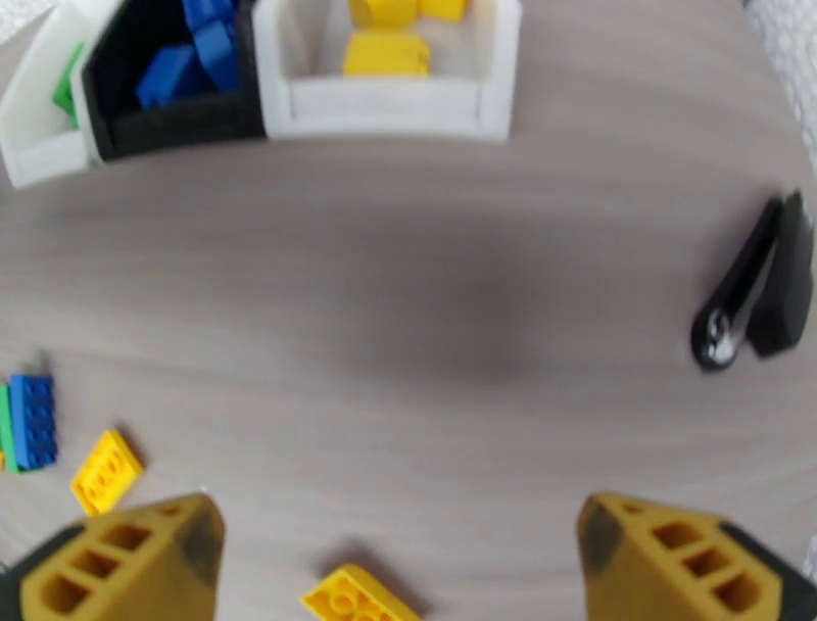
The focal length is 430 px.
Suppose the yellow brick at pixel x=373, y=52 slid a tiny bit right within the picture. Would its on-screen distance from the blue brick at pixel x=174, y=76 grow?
yes
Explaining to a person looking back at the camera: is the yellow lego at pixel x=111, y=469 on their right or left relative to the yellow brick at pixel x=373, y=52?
right
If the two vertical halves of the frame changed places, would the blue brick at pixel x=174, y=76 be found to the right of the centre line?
yes
